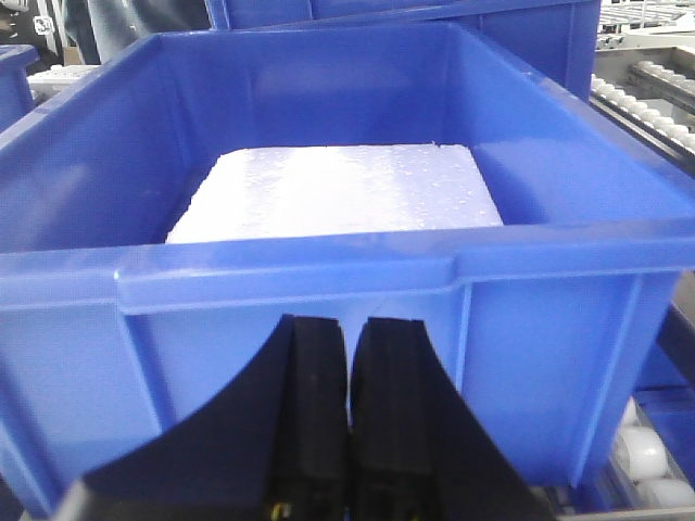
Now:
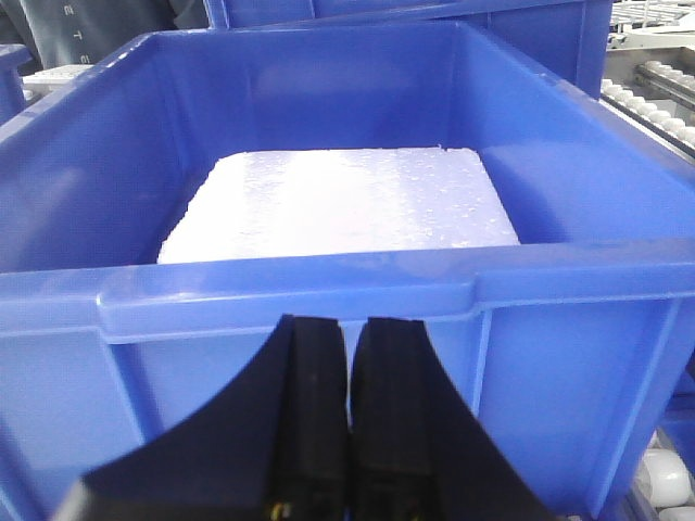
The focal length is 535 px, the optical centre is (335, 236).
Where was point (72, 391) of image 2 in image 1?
[89, 362]
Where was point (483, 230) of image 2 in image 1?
[473, 222]
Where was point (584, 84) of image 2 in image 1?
[574, 83]
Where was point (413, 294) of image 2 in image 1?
[399, 268]
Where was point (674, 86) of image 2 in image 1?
[666, 85]
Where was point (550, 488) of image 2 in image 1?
[531, 458]
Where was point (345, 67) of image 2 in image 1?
[343, 67]
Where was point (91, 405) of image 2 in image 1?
[106, 375]
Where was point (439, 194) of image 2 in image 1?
[431, 188]
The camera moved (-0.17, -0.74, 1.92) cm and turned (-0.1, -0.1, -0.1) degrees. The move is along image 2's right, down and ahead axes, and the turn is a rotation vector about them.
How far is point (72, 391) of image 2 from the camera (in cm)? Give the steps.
Match in image 1: (89, 362)
Lens distortion: small
With the camera's turn undone = (89, 362) rotated by (0.1, 0.1, 0.1) degrees = (90, 360)
Shift in y = 360 - 391 = -31 px
Pixels from centre = 360 - 236 = 124 px
Depth = (focal length * move down - pixels from centre * move ahead) / shift = (535 * (-0.74) - 124 * 1.92) / (-31) = (-395.9 - 238.08) / (-31) = -633.98 / (-31) = 20.5 cm
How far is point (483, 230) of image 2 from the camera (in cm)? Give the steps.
Match in image 1: (473, 222)
Lens distortion: small
With the camera's turn undone = (473, 222) rotated by (0.1, 0.1, 0.1) degrees = (474, 221)
Shift in x = 474 - 483 = -9 px, too small to triangulate
Depth ~ 38.0 cm
